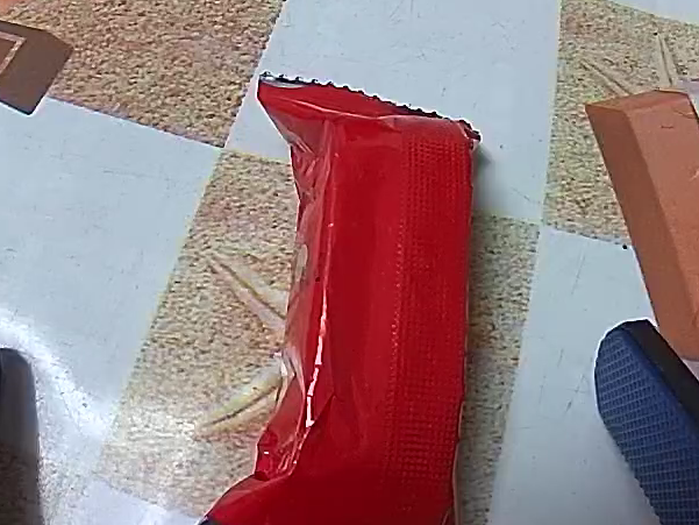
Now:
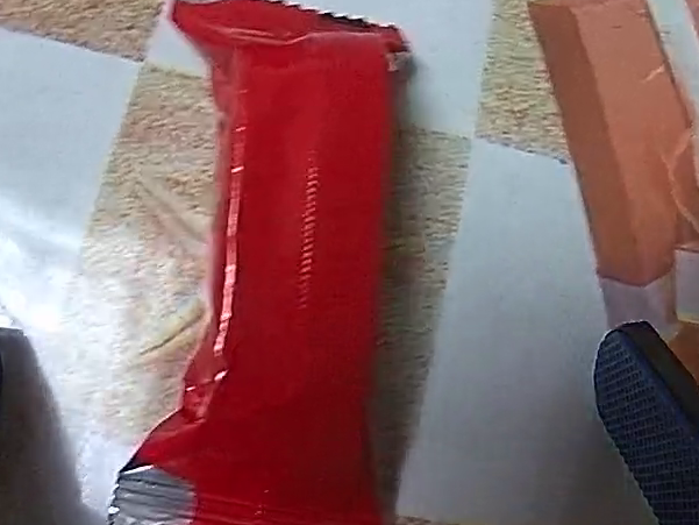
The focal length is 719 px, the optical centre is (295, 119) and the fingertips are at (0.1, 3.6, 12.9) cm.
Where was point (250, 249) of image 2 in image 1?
[336, 308]
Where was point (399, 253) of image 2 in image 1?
[472, 331]
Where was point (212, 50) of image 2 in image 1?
[298, 125]
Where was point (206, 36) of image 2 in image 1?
[293, 111]
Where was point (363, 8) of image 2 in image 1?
[434, 105]
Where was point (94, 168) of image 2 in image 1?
[171, 243]
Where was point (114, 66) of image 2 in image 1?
[194, 150]
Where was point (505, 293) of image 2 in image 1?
[575, 369]
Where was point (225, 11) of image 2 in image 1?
[308, 95]
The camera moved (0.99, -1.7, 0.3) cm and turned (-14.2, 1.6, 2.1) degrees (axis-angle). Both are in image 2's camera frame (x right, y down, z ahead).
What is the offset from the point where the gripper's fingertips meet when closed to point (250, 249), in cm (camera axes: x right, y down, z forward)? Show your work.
Match in image 1: (336, 308)
Lens distortion: small
With the camera's turn undone = (336, 308) rotated by (14.2, -1.6, -2.1) degrees = (318, 124)
Shift in y = 124 - 249 = -125 px
Pixels from centre = 124 - 119 = 5 px
Depth = (focal length * move down - pixels from centre * move ahead) / shift = (719 * (-1.7) - 5 * 0.3) / (-125) = (-1222.3 - 1.5) / (-125) = -1223.8 / (-125) = 9.8 cm
Right of the camera = (x - centre x) * depth / focal length = (250 - 295) * 9.8 / 719 = -0.6 cm
Down from the camera = (y - centre y) * depth / focal length = (249 - 119) * 9.8 / 719 = 1.8 cm
Offset = (right, down, depth) - fingertips = (-0.6, 1.8, 9.8) - (0.1, 3.6, 12.9) = (-0.7, -1.8, -3.1) cm
Between the fingers? no
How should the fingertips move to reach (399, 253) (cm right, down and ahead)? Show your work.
Match in image 1: (472, 331)
Lens distortion: noticeable, but triangulation still works here
With the camera's turn undone = (472, 331) rotated by (14.2, -1.6, -2.1) degrees = (448, 140)
Shift in y = 140 - 253 = -113 px
Pixels from centre = 140 - 119 = 21 px
Depth = (focal length * move down - pixels from centre * move ahead) / shift = (719 * (-1.7) - 21 * 0.3) / (-113) = (-1222.3 - 6.3) / (-113) = -1228.6 / (-113) = 10.9 cm
Right of the camera = (x - centre x) * depth / focal length = (399 - 295) * 10.9 / 719 = 1.6 cm
Down from the camera = (y - centre y) * depth / focal length = (253 - 119) * 10.9 / 719 = 2.0 cm
Offset = (right, down, depth) - fingertips = (1.6, 2.0, 10.9) - (0.1, 3.6, 12.9) = (1.5, -1.6, -2.0) cm
Between the fingers? no
